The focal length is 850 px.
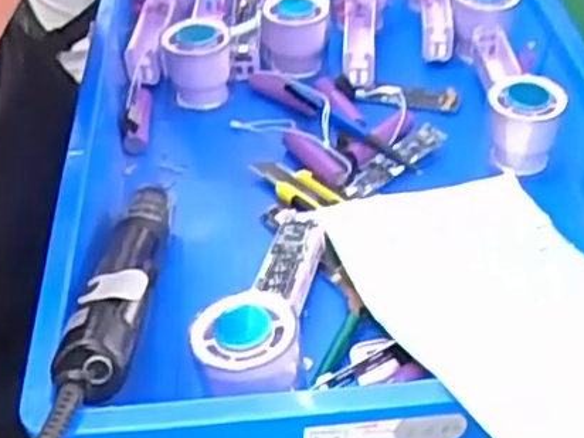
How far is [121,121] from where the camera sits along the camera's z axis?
66.6cm

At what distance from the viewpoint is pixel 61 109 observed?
77.8cm

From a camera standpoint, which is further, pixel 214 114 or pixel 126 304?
pixel 214 114

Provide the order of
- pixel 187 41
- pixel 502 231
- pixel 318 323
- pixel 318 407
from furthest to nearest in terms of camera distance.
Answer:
1. pixel 187 41
2. pixel 502 231
3. pixel 318 323
4. pixel 318 407

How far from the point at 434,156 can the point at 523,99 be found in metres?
0.079

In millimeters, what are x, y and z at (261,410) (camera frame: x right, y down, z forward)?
(-14, 91, 407)

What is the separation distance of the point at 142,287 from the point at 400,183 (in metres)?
0.239

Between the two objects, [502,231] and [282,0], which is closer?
[502,231]

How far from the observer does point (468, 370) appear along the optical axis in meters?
0.529

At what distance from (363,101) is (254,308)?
303 mm

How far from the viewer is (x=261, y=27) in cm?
70.8

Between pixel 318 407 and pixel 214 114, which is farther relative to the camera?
pixel 214 114

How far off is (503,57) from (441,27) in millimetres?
62

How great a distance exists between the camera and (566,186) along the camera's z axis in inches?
24.63

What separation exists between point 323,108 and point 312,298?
0.176m

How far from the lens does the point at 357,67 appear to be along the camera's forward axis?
0.710 m

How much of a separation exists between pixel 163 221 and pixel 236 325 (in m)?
0.127

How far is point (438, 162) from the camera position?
2.128 feet

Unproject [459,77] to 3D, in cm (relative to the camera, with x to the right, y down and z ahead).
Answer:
(15.3, -12.9, 76.6)

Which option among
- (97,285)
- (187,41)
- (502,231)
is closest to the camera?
(97,285)

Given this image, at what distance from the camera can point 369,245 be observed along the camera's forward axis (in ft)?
1.908

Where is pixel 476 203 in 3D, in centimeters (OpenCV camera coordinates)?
(13.4, -1.1, 61.2)

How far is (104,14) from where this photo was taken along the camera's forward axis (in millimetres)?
701
